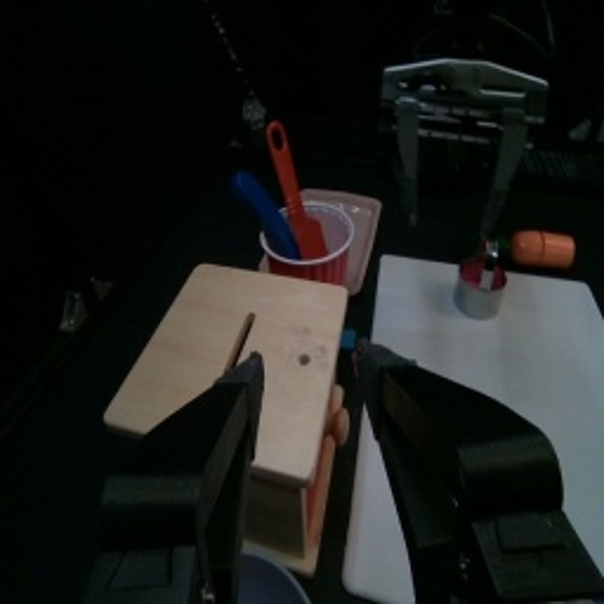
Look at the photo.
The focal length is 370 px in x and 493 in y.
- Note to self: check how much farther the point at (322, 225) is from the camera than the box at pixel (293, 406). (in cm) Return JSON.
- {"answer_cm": 19.5}
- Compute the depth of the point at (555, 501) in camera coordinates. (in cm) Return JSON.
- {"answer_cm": 7.2}
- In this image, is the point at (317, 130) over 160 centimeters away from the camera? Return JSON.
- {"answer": false}
